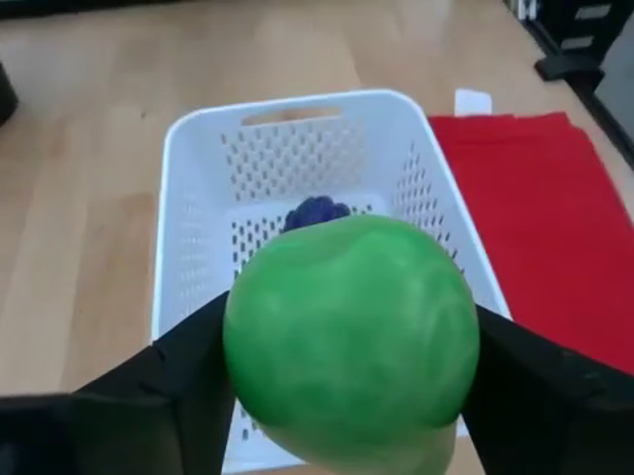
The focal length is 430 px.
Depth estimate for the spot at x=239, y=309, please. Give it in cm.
~7.8 centimetres.
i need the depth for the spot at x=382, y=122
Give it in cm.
~26.0 centimetres.
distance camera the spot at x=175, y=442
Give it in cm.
~6.0 centimetres.
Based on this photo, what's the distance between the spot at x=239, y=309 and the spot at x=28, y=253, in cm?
~29.0 centimetres.
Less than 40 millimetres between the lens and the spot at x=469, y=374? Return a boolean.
False
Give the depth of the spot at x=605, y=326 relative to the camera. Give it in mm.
~242 millimetres.
